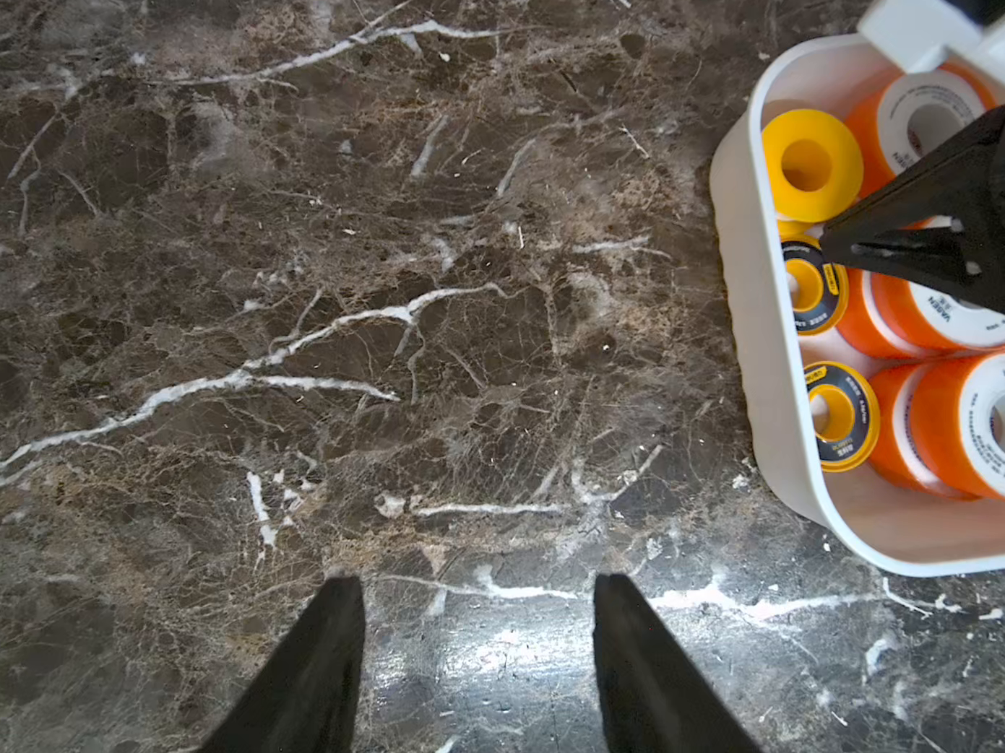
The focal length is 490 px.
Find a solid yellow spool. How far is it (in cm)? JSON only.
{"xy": [810, 145], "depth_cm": 26.4}
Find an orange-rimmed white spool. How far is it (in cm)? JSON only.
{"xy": [896, 460], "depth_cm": 26.4}
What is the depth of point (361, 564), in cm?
26.9
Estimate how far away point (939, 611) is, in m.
0.277
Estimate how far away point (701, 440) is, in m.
0.285
